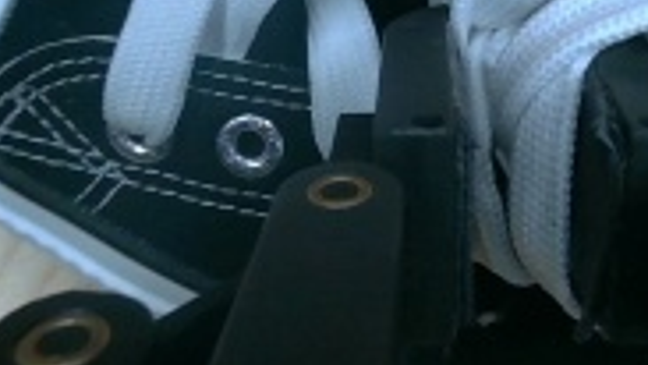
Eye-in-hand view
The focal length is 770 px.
Input: Can you tell if pixel (384, 285) is closer to the camera than pixel (564, 47)? Yes or no?
Output: yes
Input: Can you tell if pixel (624, 115) is closer to the camera than pixel (118, 69)? Yes or no?
Output: yes
Input: 10 inches — is pixel (58, 203) closer than that to the camera? Yes or no?
Output: yes
Input: Distance of pixel (118, 182) from camera < 10 inches? Yes or no?
Output: yes
Input: Estimate the camera's range to pixel (391, 86). Use inches. A rough figure will do.
Output: approximately 4 inches
Input: How far would I have to move to get from pixel (564, 47) to pixel (384, 285) in a straight line, in inches? A rough figure will do.
Output: approximately 2 inches
